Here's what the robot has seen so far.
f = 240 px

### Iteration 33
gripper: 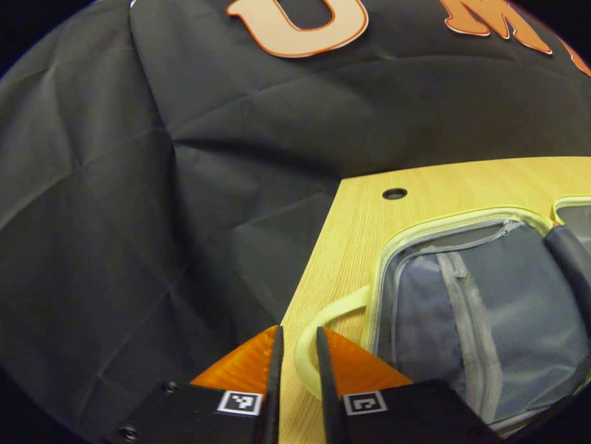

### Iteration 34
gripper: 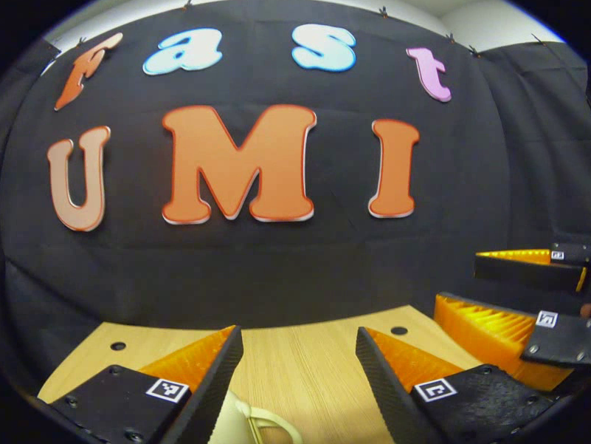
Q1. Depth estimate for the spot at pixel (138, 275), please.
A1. 55.4 cm

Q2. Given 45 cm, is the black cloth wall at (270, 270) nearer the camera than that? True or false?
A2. False

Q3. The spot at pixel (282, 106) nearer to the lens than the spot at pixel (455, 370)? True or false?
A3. False

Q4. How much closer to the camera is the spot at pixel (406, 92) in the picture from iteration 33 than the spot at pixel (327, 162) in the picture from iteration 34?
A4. 15.8 cm

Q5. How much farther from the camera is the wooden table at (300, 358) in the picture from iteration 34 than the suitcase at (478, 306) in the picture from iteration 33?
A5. 37.0 cm

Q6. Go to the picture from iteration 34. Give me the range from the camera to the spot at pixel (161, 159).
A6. 49.9 cm

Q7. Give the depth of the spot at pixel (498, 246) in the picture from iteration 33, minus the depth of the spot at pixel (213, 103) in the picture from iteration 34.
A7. -28.2 cm

